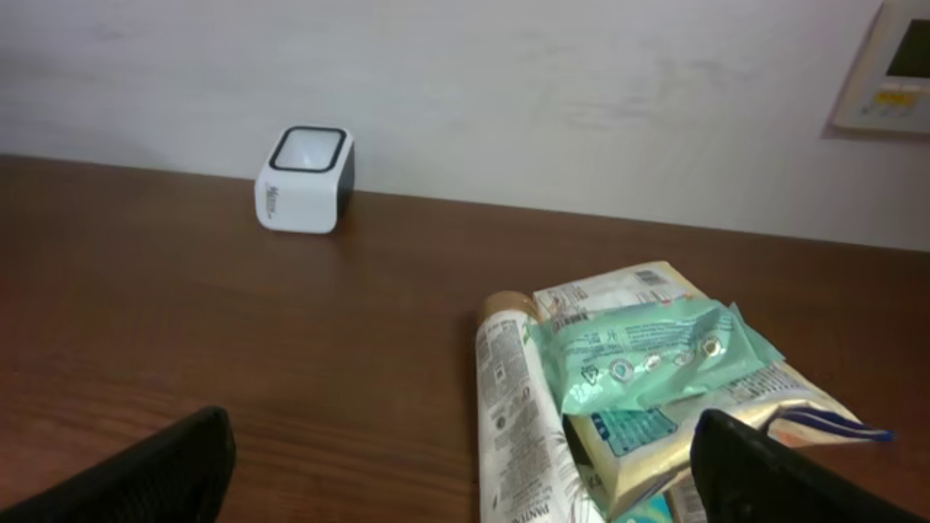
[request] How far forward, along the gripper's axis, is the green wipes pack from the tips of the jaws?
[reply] 143 mm
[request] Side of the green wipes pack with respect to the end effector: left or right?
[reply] Right
